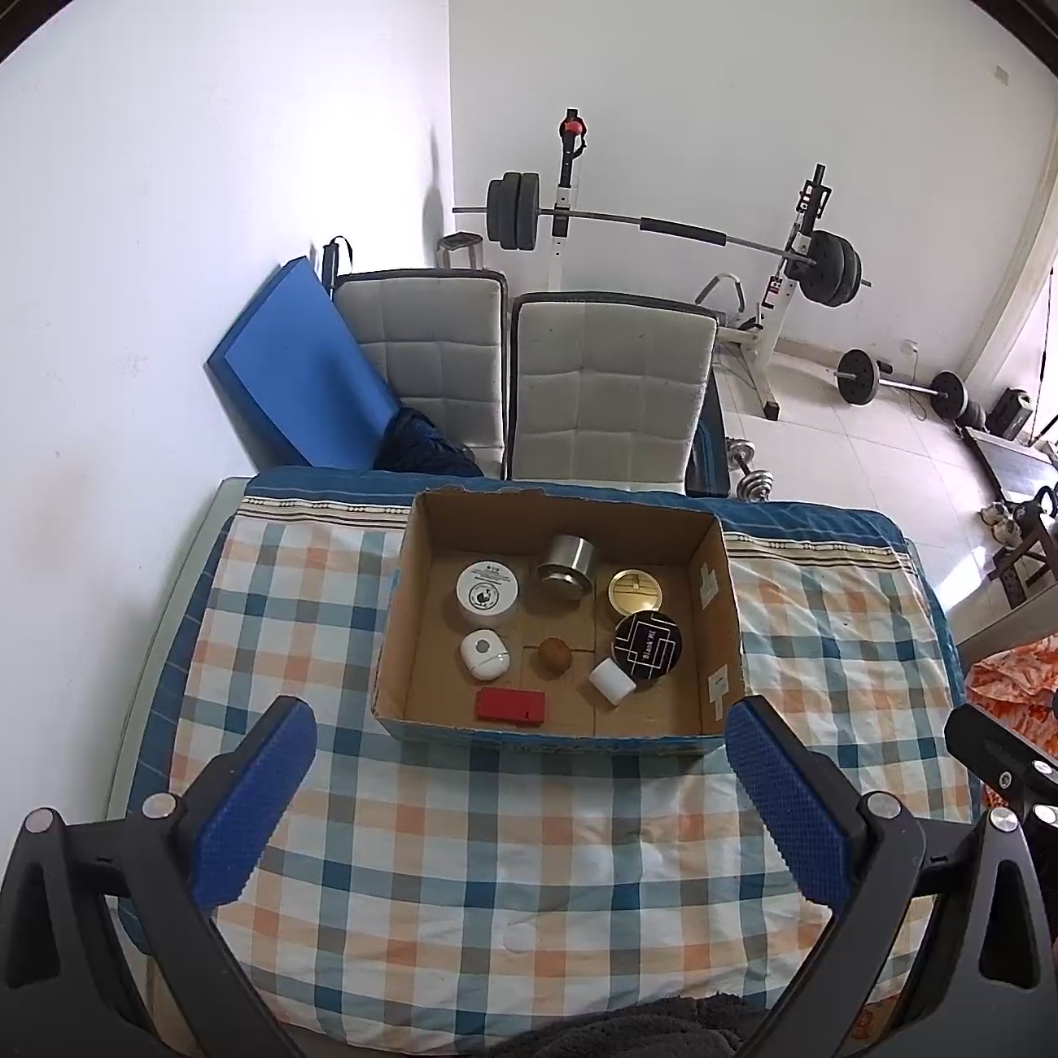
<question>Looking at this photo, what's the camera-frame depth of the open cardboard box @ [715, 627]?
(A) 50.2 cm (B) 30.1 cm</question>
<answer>A</answer>
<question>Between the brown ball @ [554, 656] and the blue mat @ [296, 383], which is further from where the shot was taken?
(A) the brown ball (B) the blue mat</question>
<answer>B</answer>
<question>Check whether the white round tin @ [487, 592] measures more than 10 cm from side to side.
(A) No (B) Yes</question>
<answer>A</answer>
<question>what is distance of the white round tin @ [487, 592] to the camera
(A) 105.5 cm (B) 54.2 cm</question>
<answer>B</answer>
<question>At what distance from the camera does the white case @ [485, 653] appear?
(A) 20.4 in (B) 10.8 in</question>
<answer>A</answer>
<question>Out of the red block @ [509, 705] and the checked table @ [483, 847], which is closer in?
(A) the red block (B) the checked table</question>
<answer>B</answer>
